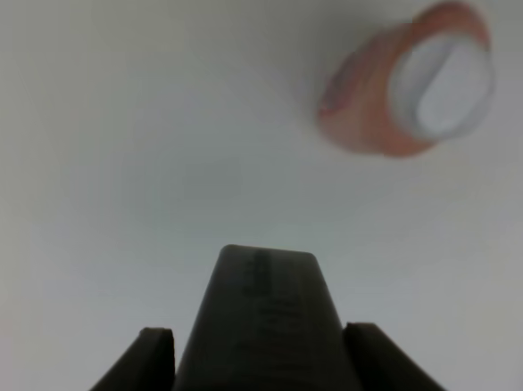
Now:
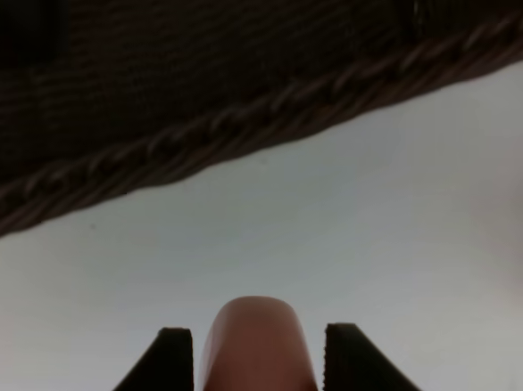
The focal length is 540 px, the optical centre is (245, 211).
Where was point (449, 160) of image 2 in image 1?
out of view
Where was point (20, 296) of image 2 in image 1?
[154, 26]
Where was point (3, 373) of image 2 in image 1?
[124, 100]
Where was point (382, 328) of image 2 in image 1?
[496, 135]
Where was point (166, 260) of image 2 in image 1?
[306, 23]
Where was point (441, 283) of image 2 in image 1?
out of view
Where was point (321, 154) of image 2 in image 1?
out of view
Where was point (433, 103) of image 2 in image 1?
out of view
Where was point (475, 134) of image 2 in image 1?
out of view
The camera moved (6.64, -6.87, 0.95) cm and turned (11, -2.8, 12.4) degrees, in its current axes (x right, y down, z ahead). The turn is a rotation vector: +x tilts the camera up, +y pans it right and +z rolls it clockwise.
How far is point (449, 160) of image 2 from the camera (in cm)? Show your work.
In image 1: out of view, so can't triangulate
Depth ≈ 25.8 cm
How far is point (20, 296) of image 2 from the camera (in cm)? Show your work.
In image 1: (154, 26)
Lens distortion: small
Corrected for the turn = (154, 26) rotated by (-11, 2.8, -12.4) degrees = (159, 156)
Parallax in y = 156 - 296 = -140 px
Pixels from centre = 156 - 211 = -55 px
Depth = (focal length × move down - pixels from centre × move ahead) / parallax = (540 × (-6.87) - (-55) × 0.95) / (-140) = (-3709.8 - (-52.25)) / (-140) = -3657.55 / (-140) = 26.1 cm
